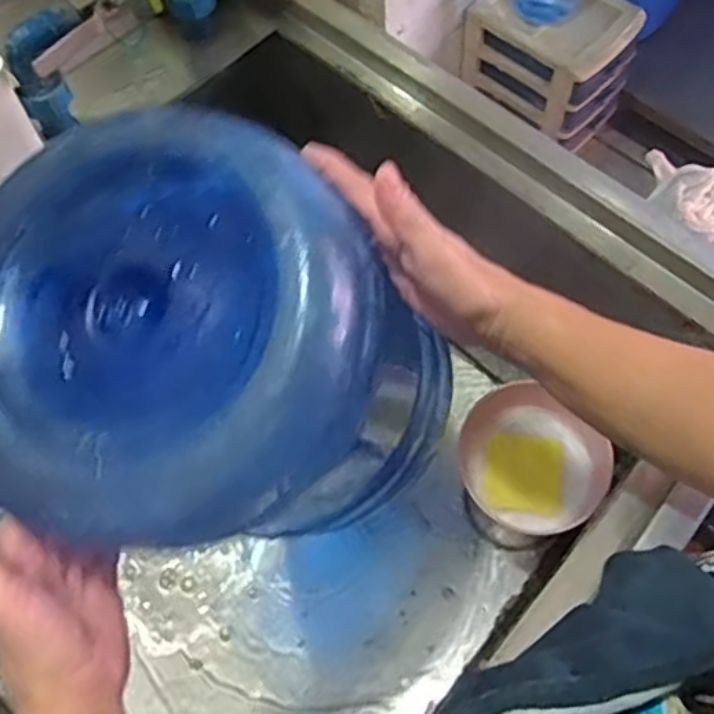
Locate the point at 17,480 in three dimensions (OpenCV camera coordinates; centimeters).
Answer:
(-17.4, 6.0, 43.2)

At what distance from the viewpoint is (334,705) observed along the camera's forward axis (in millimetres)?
887

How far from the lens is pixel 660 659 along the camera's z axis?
0.28 meters

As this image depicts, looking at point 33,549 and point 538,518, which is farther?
point 538,518

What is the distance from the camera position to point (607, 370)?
0.44m

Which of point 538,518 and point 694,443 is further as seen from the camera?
point 538,518

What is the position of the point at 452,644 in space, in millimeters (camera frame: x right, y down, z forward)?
(109, 307, 901)

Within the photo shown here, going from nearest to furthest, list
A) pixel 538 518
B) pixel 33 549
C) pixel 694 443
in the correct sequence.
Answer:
pixel 694 443 → pixel 33 549 → pixel 538 518

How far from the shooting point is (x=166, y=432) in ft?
1.35

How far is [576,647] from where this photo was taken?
1.030 feet

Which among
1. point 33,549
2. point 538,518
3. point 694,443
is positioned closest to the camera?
point 694,443

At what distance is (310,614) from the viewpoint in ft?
3.02

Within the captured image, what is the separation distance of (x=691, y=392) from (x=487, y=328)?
0.12 meters

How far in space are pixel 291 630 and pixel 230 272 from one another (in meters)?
0.59

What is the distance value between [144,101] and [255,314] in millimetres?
423

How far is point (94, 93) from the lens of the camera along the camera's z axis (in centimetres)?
72.6

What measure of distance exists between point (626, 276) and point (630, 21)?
38.5 centimetres

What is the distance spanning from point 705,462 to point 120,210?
1.187 ft

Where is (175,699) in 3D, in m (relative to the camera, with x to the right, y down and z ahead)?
(-0.184, 0.347, 0.891)

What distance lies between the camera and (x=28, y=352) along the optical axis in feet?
1.47

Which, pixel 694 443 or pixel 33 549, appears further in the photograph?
pixel 33 549

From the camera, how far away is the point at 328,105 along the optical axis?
0.80m

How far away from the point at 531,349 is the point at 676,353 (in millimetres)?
82
